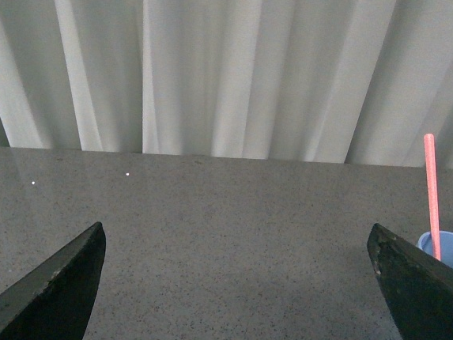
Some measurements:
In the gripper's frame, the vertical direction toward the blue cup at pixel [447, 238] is down.
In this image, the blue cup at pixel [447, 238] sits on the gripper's right.
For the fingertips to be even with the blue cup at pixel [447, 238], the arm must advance 19 cm.
